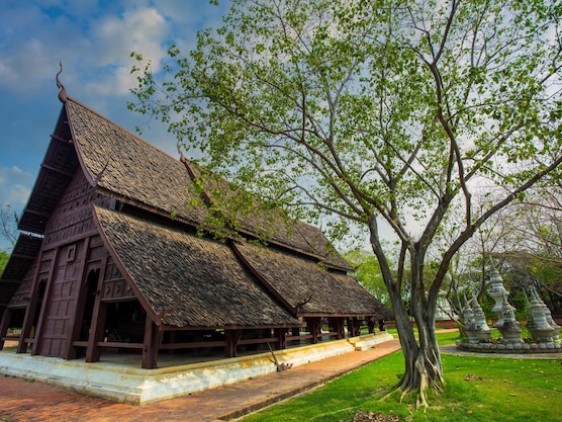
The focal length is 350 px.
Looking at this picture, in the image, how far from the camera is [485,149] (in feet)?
20.7

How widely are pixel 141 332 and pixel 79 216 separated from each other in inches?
179

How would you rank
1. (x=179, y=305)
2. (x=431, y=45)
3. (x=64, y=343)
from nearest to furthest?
(x=431, y=45) < (x=179, y=305) < (x=64, y=343)

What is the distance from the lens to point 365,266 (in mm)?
36536

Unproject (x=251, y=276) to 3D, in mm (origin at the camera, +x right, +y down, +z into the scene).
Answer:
(-1004, 2203, 11854)

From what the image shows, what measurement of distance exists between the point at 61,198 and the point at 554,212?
13640mm

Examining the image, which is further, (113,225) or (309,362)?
(309,362)

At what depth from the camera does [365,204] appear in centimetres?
747

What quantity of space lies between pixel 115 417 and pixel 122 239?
3.97 meters

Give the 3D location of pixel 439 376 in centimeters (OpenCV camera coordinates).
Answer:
(294, 308, 663)

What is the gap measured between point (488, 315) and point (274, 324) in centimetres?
2917

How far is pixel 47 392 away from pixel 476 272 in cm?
2424

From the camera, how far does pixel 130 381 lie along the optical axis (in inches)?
271

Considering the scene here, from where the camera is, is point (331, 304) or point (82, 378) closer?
point (82, 378)

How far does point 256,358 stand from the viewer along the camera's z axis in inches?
387

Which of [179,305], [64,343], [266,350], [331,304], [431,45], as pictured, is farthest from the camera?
[331,304]

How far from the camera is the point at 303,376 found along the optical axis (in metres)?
9.43

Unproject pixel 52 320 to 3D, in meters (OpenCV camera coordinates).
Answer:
(-6.32, 3.01, 9.68)

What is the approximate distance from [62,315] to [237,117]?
23.0ft

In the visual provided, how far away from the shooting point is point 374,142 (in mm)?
7785

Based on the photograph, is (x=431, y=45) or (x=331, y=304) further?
(x=331, y=304)

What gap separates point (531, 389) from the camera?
6.95m

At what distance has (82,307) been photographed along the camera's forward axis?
9058mm
